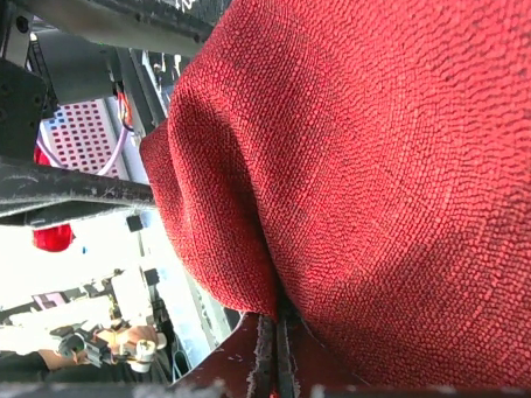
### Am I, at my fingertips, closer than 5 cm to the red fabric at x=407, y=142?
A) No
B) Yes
A

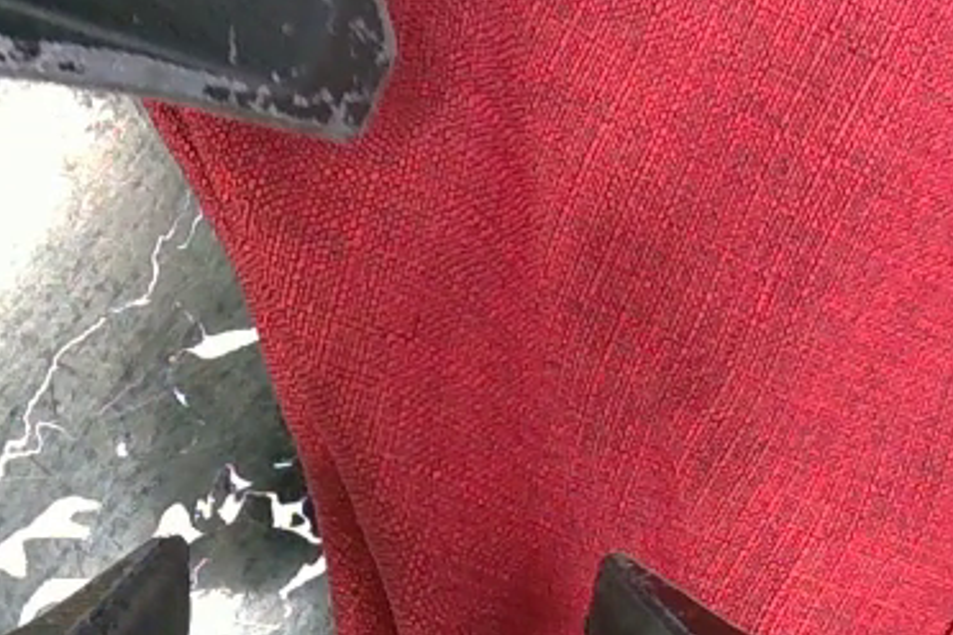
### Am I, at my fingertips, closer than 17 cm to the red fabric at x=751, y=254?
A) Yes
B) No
A

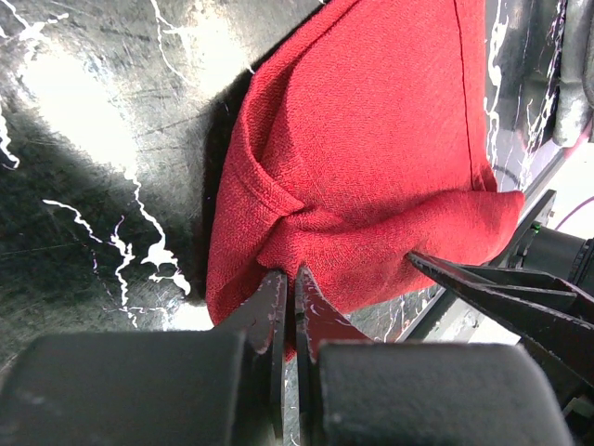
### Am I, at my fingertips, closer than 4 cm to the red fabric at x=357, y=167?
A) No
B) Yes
A

